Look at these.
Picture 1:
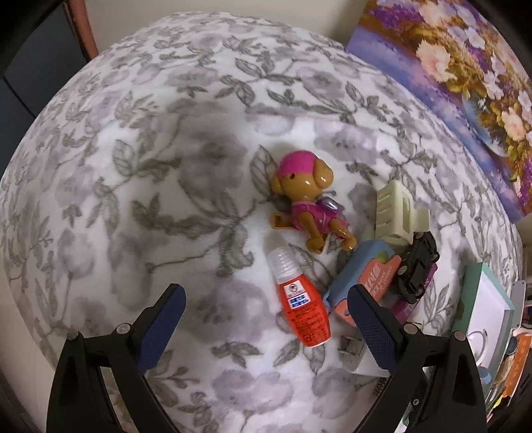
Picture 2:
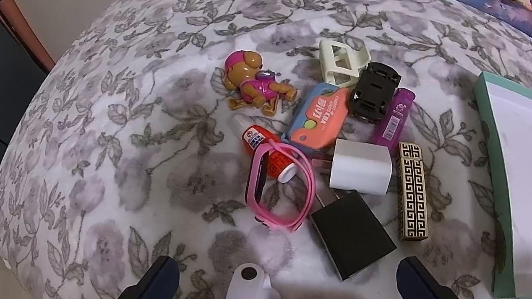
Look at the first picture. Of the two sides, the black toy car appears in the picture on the right.
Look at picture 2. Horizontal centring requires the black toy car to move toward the left.
